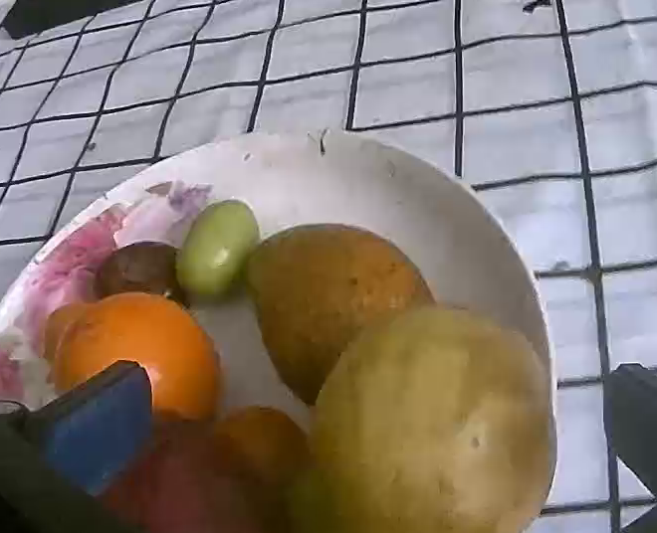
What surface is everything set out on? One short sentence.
It's all on a white cloth with a black grid pattern.

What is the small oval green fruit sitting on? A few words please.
on the white floral plate

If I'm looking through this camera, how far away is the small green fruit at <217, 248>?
Relative to the camera, the small green fruit at <217, 248> sits at a depth of 24.9 cm.

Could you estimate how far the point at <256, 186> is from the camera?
The point at <256, 186> has a depth from the camera of 27.3 cm.

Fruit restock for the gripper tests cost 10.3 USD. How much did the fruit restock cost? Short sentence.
The fruit restock cost 10.3 USD.

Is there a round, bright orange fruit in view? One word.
Yes

